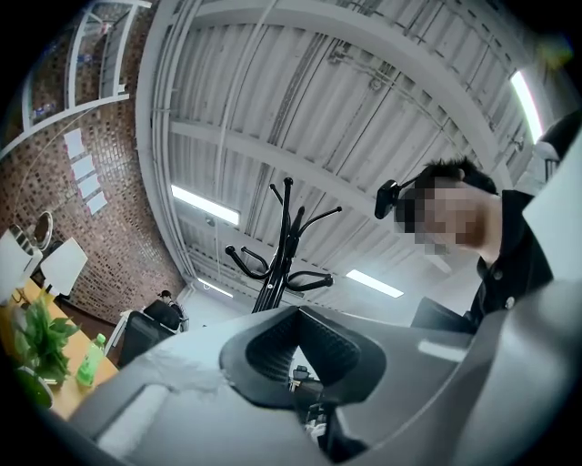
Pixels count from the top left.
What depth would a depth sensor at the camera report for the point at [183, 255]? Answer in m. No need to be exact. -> Around 3.0 m.
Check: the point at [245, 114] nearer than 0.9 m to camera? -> No.
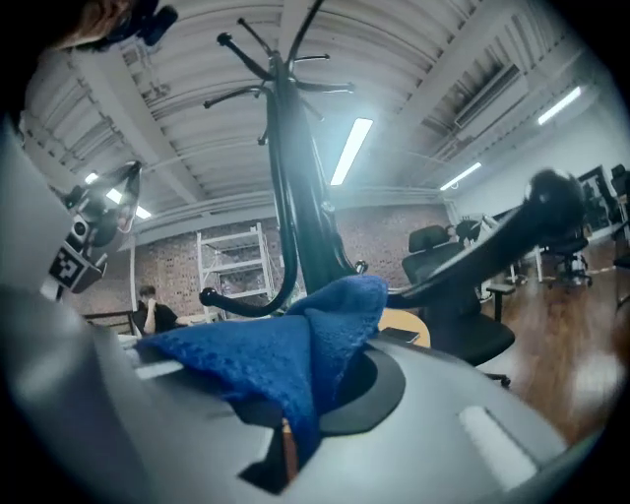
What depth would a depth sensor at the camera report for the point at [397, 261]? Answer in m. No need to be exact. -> Around 3.1 m.
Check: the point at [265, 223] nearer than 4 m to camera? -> Yes.
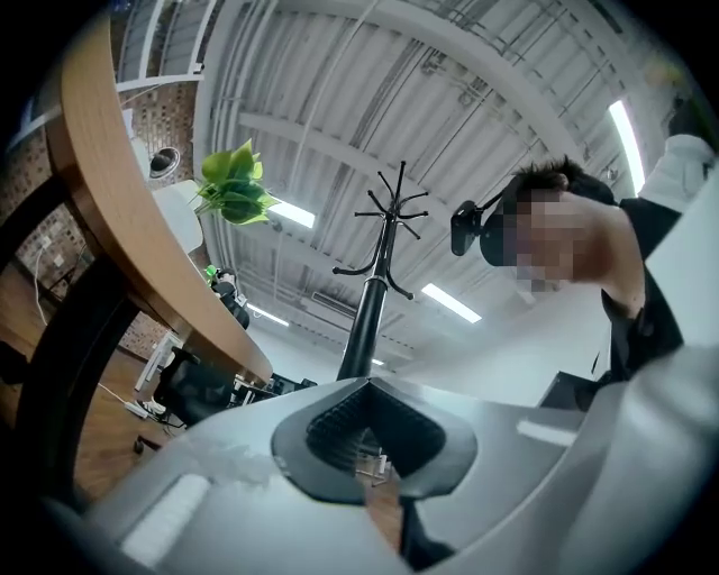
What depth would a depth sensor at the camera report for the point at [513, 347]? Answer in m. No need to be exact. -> Around 2.4 m.
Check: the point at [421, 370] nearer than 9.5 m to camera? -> Yes.
